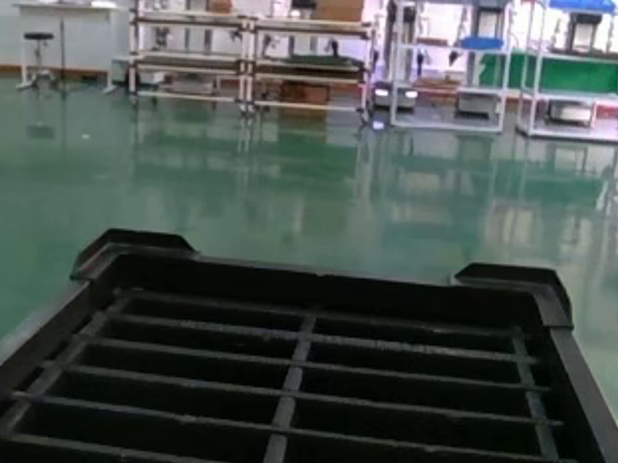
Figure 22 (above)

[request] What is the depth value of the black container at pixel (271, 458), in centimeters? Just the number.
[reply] 37.6
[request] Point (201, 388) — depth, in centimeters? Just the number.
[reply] 43.8
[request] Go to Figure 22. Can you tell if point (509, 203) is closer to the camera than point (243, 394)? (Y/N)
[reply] N.
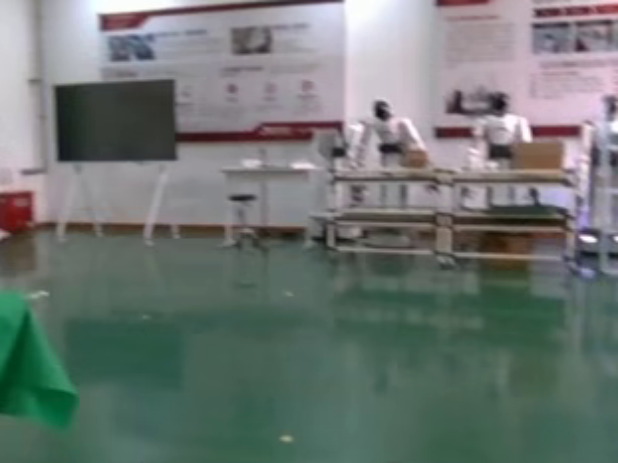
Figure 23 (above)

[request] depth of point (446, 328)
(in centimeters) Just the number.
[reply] 465.2
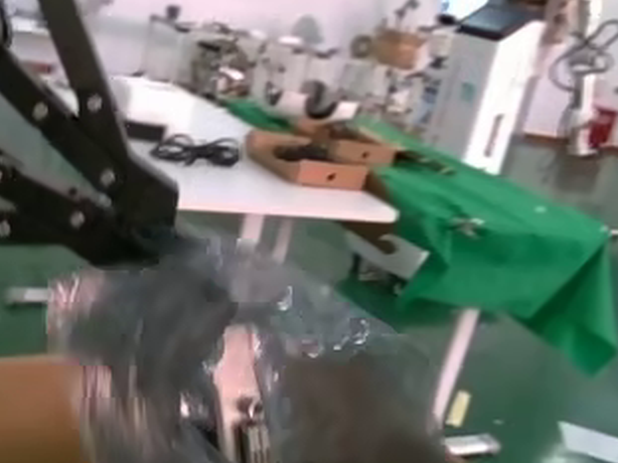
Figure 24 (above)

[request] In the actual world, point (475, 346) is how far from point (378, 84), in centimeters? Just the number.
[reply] 389.4
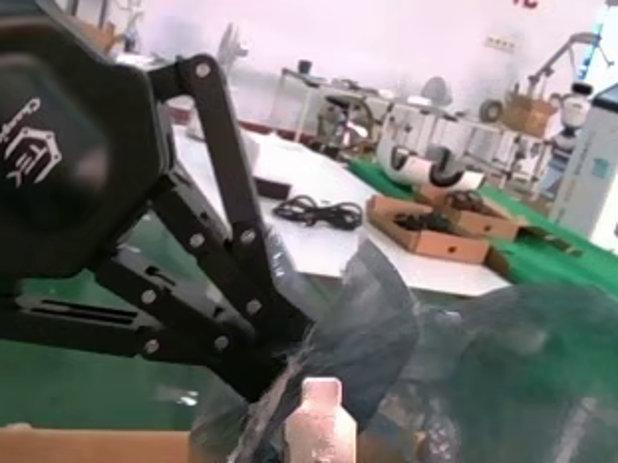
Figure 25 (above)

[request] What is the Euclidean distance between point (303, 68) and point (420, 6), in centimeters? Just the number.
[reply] 106.6
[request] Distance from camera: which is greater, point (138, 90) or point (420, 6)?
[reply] point (420, 6)
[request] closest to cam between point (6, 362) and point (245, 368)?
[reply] point (245, 368)
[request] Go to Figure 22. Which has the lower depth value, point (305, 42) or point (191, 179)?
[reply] point (191, 179)
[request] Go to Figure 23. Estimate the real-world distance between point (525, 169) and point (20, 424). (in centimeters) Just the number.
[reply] 450.8
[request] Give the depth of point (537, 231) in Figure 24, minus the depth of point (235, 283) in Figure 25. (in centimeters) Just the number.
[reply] 155.0
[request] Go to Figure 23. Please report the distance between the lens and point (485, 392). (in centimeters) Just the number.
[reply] 354.5
